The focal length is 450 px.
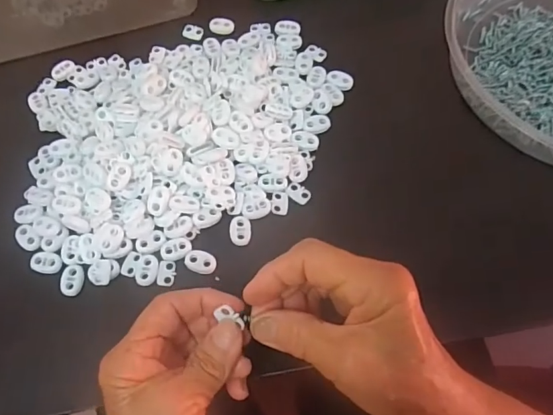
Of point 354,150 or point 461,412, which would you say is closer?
point 461,412

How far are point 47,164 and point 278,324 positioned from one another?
0.229 m

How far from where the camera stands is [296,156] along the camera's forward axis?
1.159 ft

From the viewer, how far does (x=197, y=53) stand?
396 millimetres

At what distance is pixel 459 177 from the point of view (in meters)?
0.452

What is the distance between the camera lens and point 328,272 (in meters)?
0.227

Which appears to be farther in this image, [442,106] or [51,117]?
[442,106]

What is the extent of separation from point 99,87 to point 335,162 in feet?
0.848

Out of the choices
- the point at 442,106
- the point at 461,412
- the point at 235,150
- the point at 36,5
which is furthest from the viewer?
the point at 442,106

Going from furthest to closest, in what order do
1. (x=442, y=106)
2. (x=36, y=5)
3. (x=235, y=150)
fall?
1. (x=442, y=106)
2. (x=36, y=5)
3. (x=235, y=150)

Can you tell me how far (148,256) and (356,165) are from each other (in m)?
0.268

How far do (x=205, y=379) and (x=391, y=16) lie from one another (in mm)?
397

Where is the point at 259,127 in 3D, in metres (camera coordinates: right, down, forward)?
(-0.014, -0.063, 0.359)

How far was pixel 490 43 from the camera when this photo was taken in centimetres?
41.7

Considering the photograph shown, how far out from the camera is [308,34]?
1.641ft

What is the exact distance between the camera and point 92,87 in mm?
373

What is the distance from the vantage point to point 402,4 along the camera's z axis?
0.465 m

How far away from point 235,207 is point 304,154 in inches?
2.82

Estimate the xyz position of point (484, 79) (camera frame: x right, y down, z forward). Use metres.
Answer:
(0.166, -0.103, 0.395)

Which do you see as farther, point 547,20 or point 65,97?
point 547,20

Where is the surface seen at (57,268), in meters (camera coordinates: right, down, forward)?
(-0.157, 0.044, 0.308)

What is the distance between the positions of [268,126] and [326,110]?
0.170ft

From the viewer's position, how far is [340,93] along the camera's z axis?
386mm
